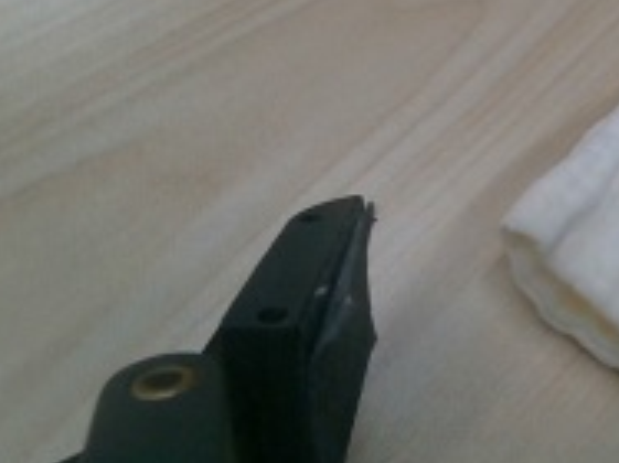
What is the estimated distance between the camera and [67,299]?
5.36 inches

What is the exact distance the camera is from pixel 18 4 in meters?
0.17

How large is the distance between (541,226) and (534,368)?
0.03m

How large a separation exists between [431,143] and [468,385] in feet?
0.17

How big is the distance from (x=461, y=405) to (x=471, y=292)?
0.02 meters

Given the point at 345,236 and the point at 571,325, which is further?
the point at 571,325

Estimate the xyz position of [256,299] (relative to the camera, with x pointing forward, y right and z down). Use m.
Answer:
(0.078, -0.005, 0.007)

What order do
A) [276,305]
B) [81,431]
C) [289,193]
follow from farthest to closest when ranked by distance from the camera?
[289,193]
[81,431]
[276,305]

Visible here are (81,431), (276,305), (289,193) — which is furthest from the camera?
(289,193)

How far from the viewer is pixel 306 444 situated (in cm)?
7.4

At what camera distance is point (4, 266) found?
0.14m

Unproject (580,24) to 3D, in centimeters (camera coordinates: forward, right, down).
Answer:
(17.1, 6.8, -5.3)

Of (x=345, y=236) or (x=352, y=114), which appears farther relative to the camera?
(x=352, y=114)

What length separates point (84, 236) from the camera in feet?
0.47

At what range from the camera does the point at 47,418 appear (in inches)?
4.98

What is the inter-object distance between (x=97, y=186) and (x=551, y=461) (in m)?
0.10

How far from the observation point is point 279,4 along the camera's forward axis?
0.17 metres

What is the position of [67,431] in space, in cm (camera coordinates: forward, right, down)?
(12.6, -3.7, 3.2)

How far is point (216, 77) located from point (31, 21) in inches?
1.62

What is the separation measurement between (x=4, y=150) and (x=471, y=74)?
97 millimetres

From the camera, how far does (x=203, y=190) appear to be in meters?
0.15

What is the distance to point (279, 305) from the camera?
7.6cm

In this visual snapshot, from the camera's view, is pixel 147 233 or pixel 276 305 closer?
pixel 276 305
